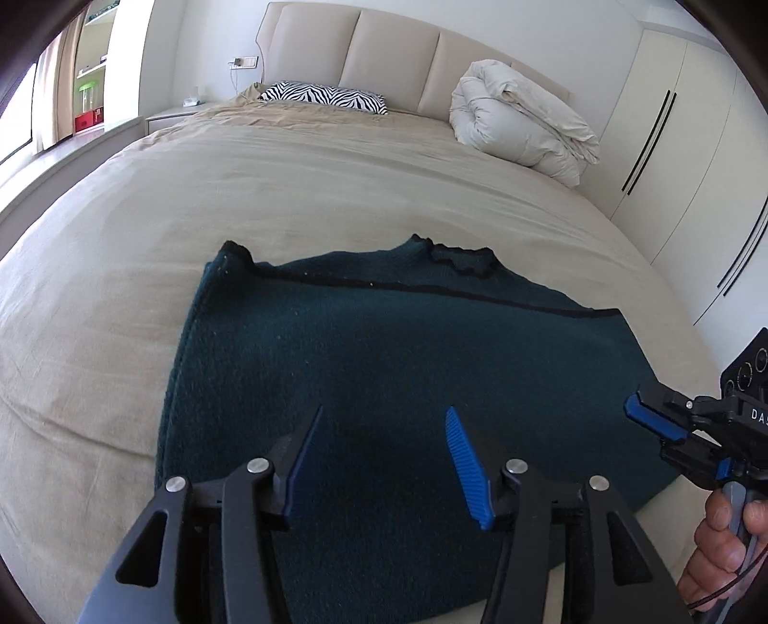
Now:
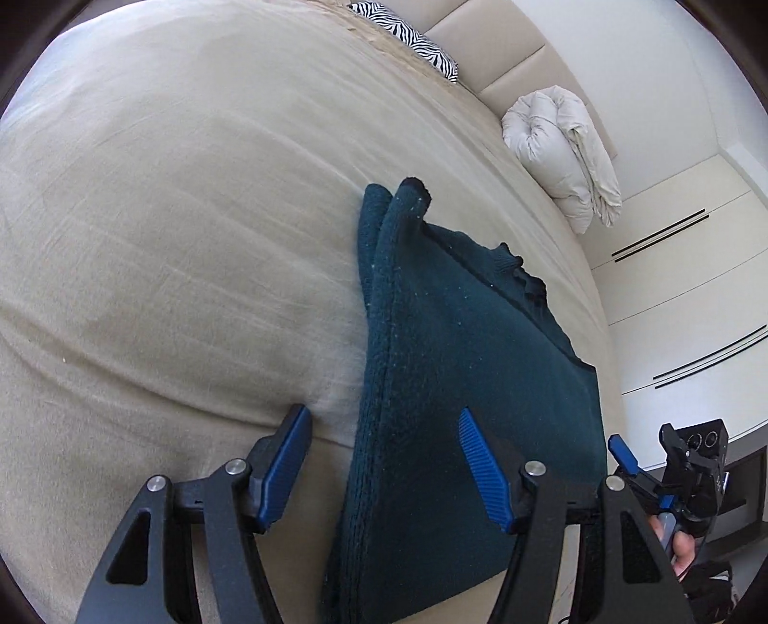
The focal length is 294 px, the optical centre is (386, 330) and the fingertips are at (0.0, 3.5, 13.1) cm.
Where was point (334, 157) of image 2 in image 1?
[193, 257]
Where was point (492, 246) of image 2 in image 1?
[395, 245]
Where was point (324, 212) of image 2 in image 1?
[173, 304]
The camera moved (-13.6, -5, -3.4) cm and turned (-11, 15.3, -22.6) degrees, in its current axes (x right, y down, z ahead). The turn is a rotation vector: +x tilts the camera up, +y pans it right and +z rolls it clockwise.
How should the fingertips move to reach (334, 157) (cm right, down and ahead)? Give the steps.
In image 1: (193, 257)
Lens distortion: too large to triangulate
Depth: about 17.6 cm
Right of the camera: about -3.6 cm
Down from the camera: about -12.0 cm
From the fingertips = (right, down, depth) - fingertips = (-3.6, -12.0, 17.6) - (0.0, 3.5, 13.1) = (-3.6, -15.5, 4.5) cm
Between the fingers? no
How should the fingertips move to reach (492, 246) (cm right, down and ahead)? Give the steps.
In image 1: (395, 245)
Lens distortion: small
With the camera's turn undone = (395, 245) rotated by (11, -15.3, 22.6) degrees = (362, 174)
Disparity in x = 362 - 492 = -130 px
Pixels from centre = 362 - 386 = -24 px
Depth = (focal length * move right - pixels from centre * move ahead) / disparity = (294 * (-13.6) - (-24) * (-3.4)) / (-130) = (-3998.4 - 81.6) / (-130) = -4080 / (-130) = 31.4 cm
Right of the camera: about 12.3 cm
Down from the camera: about -9.7 cm
From the fingertips = (right, down, depth) - fingertips = (12.3, -9.7, 31.4) - (0.0, 3.5, 13.1) = (12.3, -13.2, 18.3) cm
Between the fingers? no
